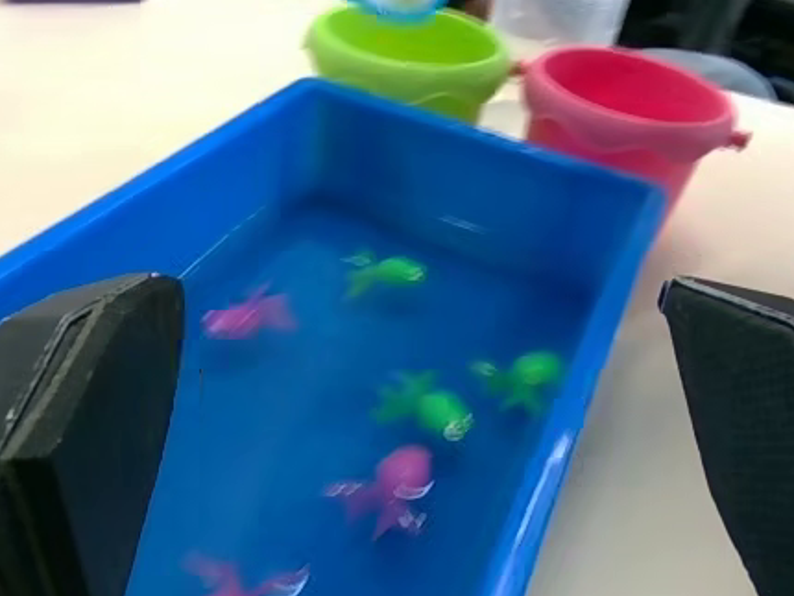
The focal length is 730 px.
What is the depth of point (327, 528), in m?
0.233
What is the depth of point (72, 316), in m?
0.071
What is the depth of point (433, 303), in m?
0.342
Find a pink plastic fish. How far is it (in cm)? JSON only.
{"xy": [403, 482], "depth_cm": 24.9}
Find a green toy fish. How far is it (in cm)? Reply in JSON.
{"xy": [399, 270], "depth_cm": 35.6}
